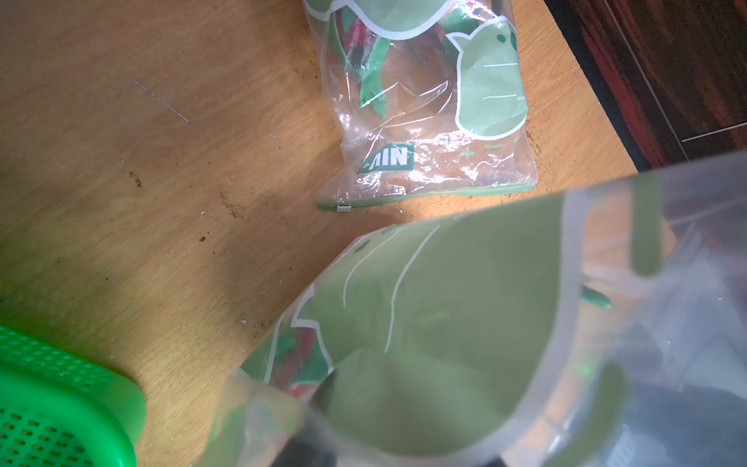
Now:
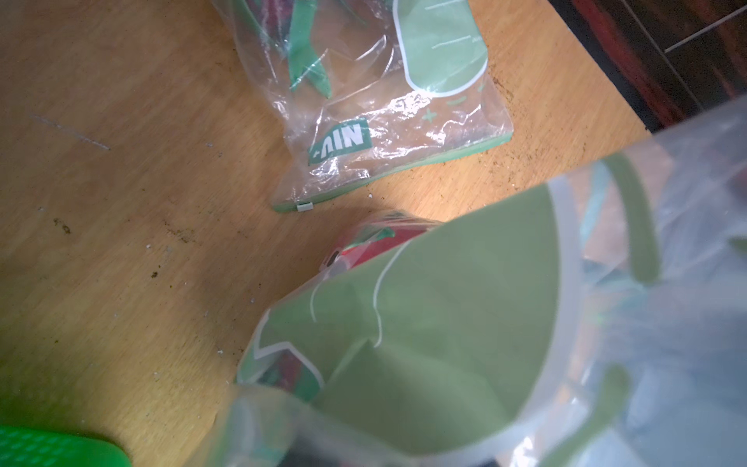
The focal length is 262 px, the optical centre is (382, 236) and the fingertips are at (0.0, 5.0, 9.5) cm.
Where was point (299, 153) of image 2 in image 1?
[352, 162]
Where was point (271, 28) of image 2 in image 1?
[355, 56]
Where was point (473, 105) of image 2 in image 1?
[507, 152]
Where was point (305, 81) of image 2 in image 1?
[369, 103]
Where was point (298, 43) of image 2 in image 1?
[373, 71]
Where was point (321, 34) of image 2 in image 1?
[393, 68]
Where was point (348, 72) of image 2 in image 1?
[408, 103]
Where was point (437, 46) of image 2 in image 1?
[487, 97]
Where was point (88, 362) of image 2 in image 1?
[128, 303]
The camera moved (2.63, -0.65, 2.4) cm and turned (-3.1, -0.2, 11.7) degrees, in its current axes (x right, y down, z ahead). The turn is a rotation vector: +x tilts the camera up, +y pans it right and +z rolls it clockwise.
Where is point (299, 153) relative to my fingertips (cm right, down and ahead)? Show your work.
Match in image 1: (352, 162)
Lens distortion: small
Without the rotation = (352, 162) rotated by (3.1, 0.2, -11.7) degrees = (336, 154)
Shift in x = 336 - 299 = 37 px
Pixels from centre = 336 - 382 = -46 px
Depth = (focal length * move right - pixels from centre * move ahead) / shift = (262 * 2.63 - (-46) * 2.4) / 37 = (689.06 - (-110.4)) / 37 = 799.46 / 37 = 21.6 cm
Right of the camera ≈ -6.8 cm
Down from the camera ≈ -6.4 cm
From the fingertips = (right, down, depth) - fingertips = (-6.8, -6.4, 21.6) - (0.0, 5.0, 9.5) = (-6.8, -11.4, 12.1) cm
Between the fingers? no
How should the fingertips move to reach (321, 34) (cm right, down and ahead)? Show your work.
Match in image 1: (393, 68)
Lens distortion: small, but non-square pixels can throw off triangulation
Depth by eye ≈ 18.7 cm
Right of the camera ≈ -4.4 cm
Down from the camera ≈ -13.6 cm
From the fingertips = (right, down, depth) - fingertips = (-4.4, -13.6, 18.7) - (0.0, 5.0, 9.5) = (-4.4, -18.6, 9.2) cm
Between the fingers? no
